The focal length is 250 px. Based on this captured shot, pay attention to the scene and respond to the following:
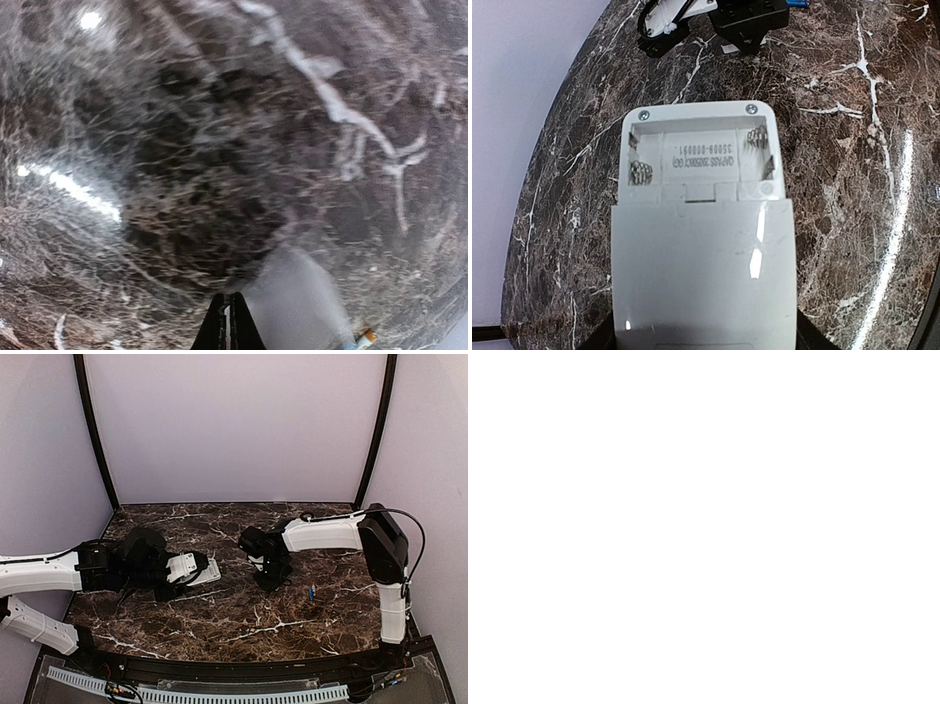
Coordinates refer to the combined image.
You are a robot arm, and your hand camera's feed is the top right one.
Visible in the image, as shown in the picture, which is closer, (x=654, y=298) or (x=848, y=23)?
(x=654, y=298)

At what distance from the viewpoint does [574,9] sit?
496 millimetres

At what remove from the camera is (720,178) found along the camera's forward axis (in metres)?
0.08

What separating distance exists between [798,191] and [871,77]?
0.524 feet

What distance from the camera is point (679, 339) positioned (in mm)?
61

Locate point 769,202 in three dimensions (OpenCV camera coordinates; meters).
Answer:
(0.020, 0.008, 0.069)

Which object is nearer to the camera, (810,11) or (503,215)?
(810,11)

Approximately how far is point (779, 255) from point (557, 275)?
16.39 inches

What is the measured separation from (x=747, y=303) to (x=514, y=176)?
619mm

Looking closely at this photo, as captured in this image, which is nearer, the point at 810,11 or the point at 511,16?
the point at 810,11

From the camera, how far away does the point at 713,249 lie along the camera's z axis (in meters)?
0.07

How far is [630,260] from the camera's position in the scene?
0.07 meters

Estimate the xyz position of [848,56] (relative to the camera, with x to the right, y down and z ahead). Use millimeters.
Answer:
(176, -142, 238)

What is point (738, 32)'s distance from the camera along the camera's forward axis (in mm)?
187

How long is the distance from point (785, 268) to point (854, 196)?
187 mm

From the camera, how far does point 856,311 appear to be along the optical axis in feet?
0.58

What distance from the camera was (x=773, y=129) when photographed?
7.5 cm
